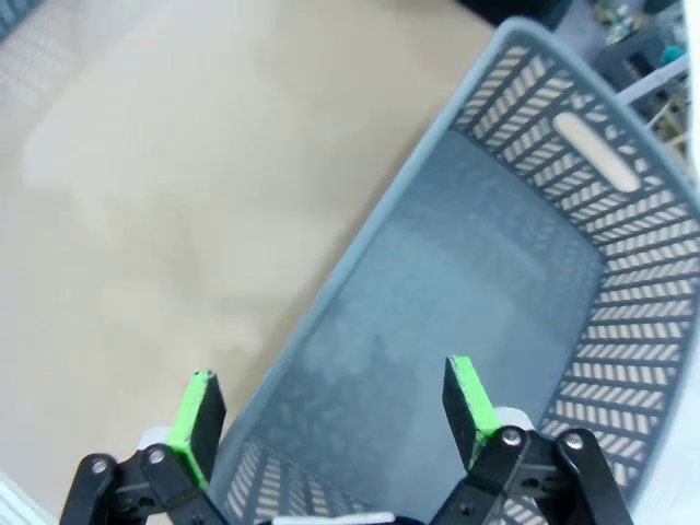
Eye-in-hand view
How far off is the surface at (626, 133) from whoever took this picture?
A: 21 centimeters
B: 6 centimeters
C: 3 centimeters
D: 11 centimeters
A
How far off is the matching grey basket @ (623, 275) from whoever took this picture?
A: 29 centimeters
B: 19 centimeters
C: 12 centimeters
A
How far off is the surface at (268, 486) from whoever took this picture?
A: 36 centimeters
B: 19 centimeters
C: 9 centimeters
B
How far off is the surface at (191, 400) from whoever took this picture?
A: 33 centimeters
B: 7 centimeters
C: 11 centimeters
D: 19 centimeters
C
How far off is the surface at (39, 376) from whoever took this picture?
A: 47 centimeters
B: 22 centimeters
C: 10 centimeters
D: 5 centimeters
B
How far off is the surface at (13, 336) from whoever took this picture?
A: 5 centimeters
B: 11 centimeters
C: 22 centimeters
C
